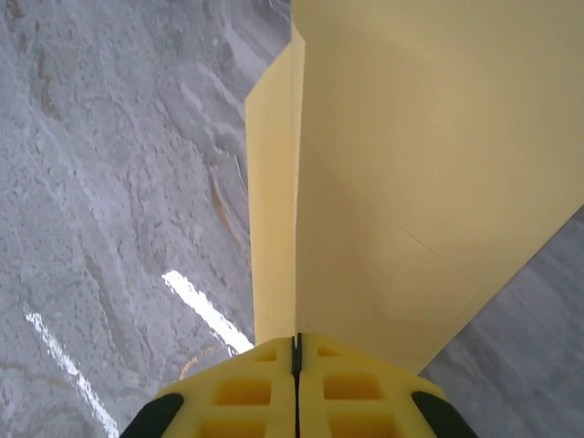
**Question:** Should the end effector go left or right so it's aligned with the yellow paper sheet @ column 434, row 130? Reply in plain English.
**Answer:** To line up with the yellow paper sheet @ column 434, row 130, the gripper must shift right.

**Question:** What is the depth value of the yellow paper sheet @ column 434, row 130 in mm? Reply in plain English.
**Answer:** The yellow paper sheet @ column 434, row 130 lies at roughly 98 mm from the camera.

**Question:** Relative to the claw's center line in the wrist camera, how far up or down is the yellow paper sheet @ column 434, row 130 in mm? Reply in plain English.
**Answer:** The up/down offset of the yellow paper sheet @ column 434, row 130 from the tool axis, in the end effector's frame, is 52 mm up.

